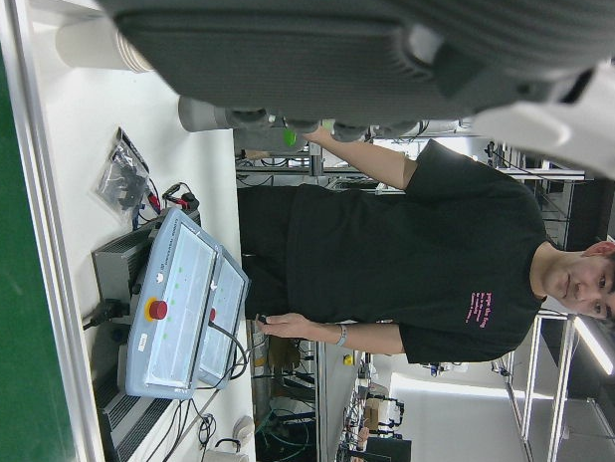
Operator: Tell me the distance from the viewpoint to the surface at (553, 83). Measure in cm. Leave out the unit.
Robot: 8.2
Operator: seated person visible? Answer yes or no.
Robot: No.
Operator: Find a person. Give the pixel, then the depth in cm. Don't guess: give "n/a" if it isn't shown.
Robot: (412, 263), 108.2 centimeters
Operator: Could you work out the distance between the surface at (22, 97) and the surface at (543, 14), in cm? Leave out the unit.
Robot: 27.4
